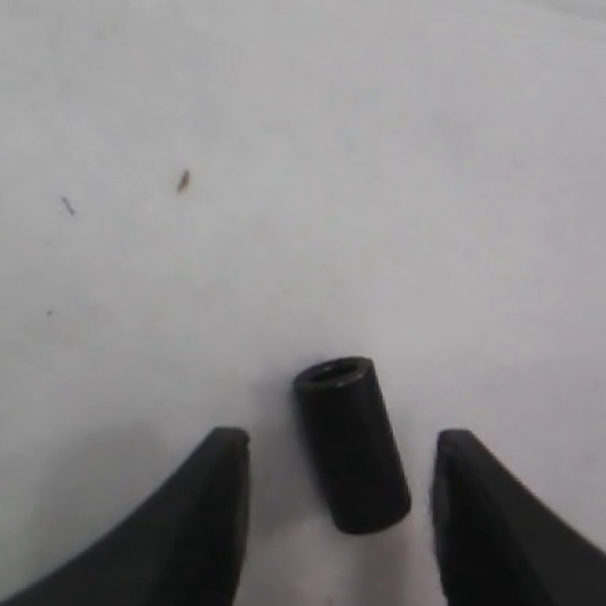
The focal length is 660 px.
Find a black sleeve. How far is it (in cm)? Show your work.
Position in the image: (354, 450)
Endpoints: (325, 361), (375, 532)
Span in pixels = √((375 − 325)² + (532 − 361)²) = 178 px
True span ≈ 3.9 cm
Distance = focal length × true span ÷ span in pixels = 660 × 3.9 ÷ 178 = 14.5 cm
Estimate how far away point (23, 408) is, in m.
0.129
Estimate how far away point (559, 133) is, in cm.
17.5
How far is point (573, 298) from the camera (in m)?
0.181
